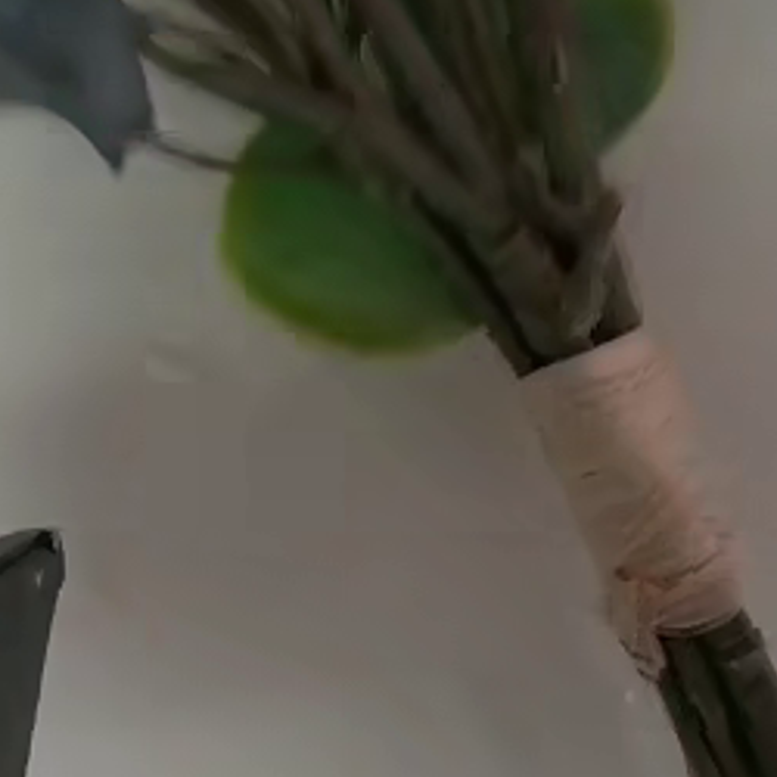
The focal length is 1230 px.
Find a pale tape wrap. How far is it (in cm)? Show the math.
Position in the image: (610, 411)
Opposite edges: (587, 354), (697, 631)
Size in the image = sqrt((697 - 587)^2 + (631 - 354)^2) = 298 px
Actual size: about 2.8 cm
Distance from the camera = focal length * actual size / size in the image = 1230 * 2.8 / 298 = 11.6 cm
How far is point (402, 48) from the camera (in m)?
0.10
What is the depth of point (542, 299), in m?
0.10
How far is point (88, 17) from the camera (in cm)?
10.7
